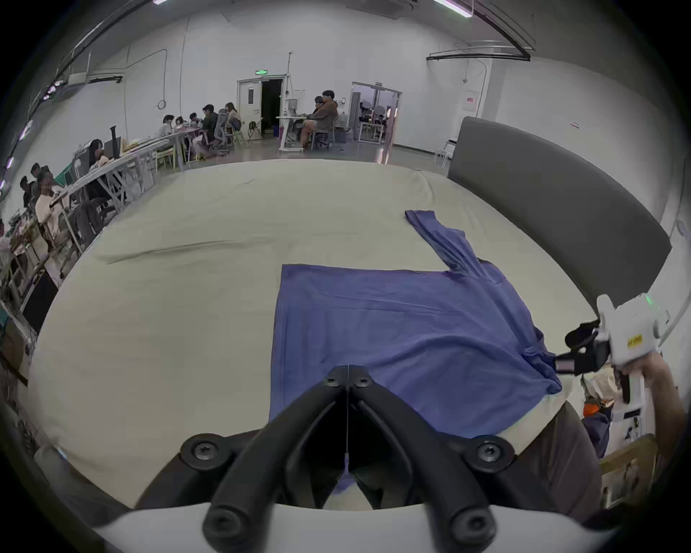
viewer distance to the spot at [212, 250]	40 cm
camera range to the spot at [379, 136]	604 cm
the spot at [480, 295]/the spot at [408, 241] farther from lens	the spot at [408, 241]
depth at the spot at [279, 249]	43 cm
